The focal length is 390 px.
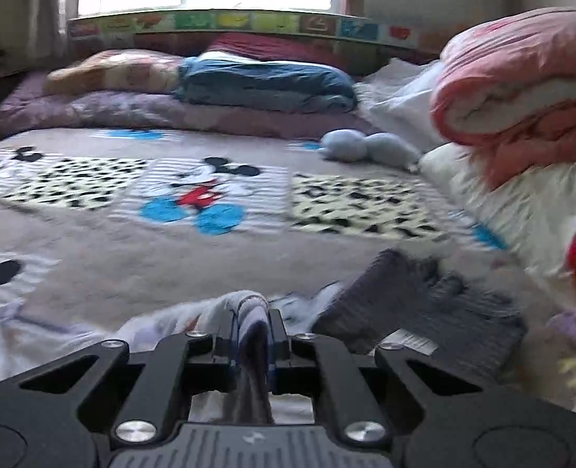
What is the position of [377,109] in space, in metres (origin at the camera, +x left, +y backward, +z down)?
(-0.276, -1.118, -0.374)

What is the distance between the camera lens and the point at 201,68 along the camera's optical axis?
1.130 metres

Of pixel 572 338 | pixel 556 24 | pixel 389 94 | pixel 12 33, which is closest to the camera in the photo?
pixel 572 338

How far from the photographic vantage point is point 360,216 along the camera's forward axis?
666 mm

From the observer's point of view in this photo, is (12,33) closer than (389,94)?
No

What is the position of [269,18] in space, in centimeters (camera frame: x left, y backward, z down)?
(5.7, -138.2, -85.6)

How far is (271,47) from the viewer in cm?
135.3

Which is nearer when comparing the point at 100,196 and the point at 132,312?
the point at 132,312

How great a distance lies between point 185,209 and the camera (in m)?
0.649

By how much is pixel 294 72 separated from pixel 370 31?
1.659 feet

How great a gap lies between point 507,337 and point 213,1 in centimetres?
166.8

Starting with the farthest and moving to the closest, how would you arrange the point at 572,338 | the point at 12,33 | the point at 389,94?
the point at 12,33 > the point at 389,94 > the point at 572,338

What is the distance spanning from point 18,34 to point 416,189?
1.857 meters

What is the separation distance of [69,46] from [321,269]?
1.604 metres

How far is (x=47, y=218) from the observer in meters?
0.581

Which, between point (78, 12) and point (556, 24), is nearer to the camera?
point (556, 24)

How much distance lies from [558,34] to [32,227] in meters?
1.017

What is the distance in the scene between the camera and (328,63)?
55.31 inches

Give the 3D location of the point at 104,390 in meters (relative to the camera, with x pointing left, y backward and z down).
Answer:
(0.037, -0.069, 0.033)

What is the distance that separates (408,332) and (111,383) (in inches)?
13.42

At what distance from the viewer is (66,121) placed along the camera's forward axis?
1122 mm

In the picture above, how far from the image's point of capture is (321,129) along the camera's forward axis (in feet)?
3.648

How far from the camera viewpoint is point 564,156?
544 mm
